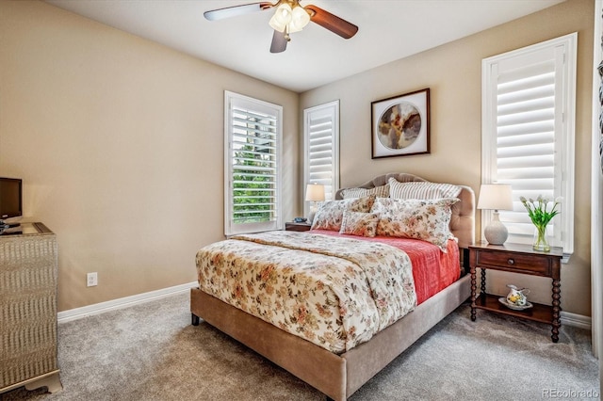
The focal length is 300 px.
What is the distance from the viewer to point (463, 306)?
294cm

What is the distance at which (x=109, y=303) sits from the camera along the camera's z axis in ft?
9.74

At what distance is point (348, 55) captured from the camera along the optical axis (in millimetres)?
3582

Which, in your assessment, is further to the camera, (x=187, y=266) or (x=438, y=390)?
(x=187, y=266)

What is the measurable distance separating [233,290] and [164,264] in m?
1.67

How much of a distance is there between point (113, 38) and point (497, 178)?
404 cm

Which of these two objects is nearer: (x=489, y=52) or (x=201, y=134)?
(x=489, y=52)

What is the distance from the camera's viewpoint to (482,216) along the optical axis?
3.09 m

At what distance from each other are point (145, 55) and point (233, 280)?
105 inches

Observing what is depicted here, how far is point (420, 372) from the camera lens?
1880 mm

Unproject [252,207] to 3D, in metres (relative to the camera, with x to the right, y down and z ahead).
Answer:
(-0.69, 0.10, 4.20)

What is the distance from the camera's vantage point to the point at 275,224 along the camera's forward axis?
4.53 m

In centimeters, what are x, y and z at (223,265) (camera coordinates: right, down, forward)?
(-57, 48, 221)

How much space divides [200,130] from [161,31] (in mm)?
1076

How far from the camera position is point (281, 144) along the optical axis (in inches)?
180

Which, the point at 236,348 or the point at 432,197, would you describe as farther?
the point at 432,197

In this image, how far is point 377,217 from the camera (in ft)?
9.66

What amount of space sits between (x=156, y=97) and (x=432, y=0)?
2.86m

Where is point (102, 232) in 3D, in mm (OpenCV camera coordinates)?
(-1942, 317, 2936)

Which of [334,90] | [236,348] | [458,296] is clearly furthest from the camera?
[334,90]

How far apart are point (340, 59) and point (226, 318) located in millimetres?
3174

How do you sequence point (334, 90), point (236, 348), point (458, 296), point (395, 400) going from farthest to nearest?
point (334, 90) → point (458, 296) → point (236, 348) → point (395, 400)

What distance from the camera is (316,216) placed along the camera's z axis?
3516 millimetres
